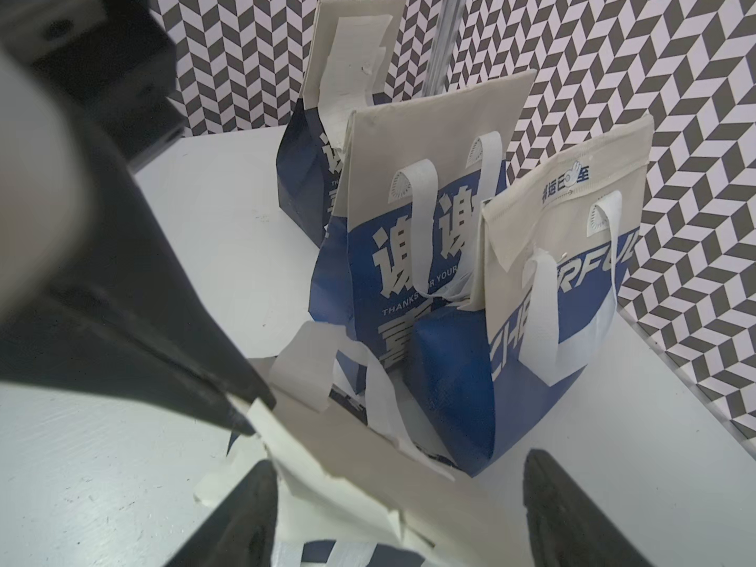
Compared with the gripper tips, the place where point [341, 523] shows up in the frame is lower.
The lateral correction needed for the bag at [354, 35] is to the left.
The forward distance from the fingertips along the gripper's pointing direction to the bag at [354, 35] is 322 mm.
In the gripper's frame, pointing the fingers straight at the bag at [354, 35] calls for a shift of 23 mm to the left and 117 mm up.
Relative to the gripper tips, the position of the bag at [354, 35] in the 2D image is higher.
